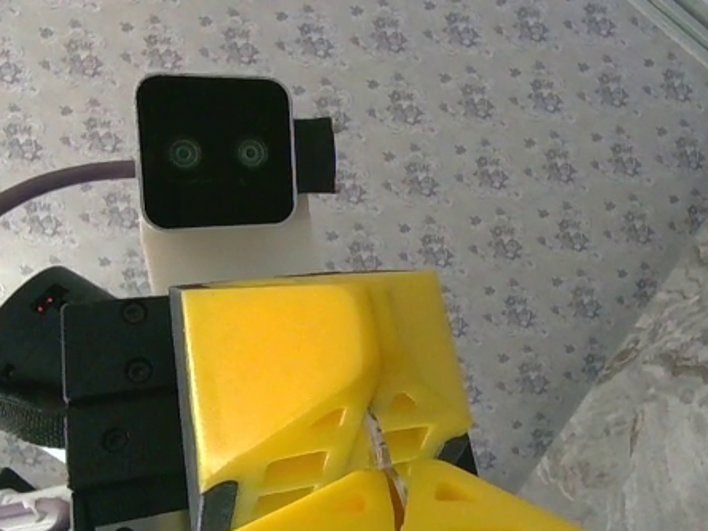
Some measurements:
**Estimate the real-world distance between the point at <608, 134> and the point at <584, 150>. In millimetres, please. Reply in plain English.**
Just about 36 millimetres.

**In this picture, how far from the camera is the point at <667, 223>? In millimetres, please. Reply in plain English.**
The point at <667, 223> sits about 735 millimetres away.

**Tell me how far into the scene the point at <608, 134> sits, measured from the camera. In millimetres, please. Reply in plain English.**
Around 728 millimetres.

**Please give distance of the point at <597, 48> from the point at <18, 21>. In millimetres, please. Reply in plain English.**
Somewhere around 651 millimetres.

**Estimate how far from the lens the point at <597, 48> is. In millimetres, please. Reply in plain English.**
The depth is 722 millimetres.

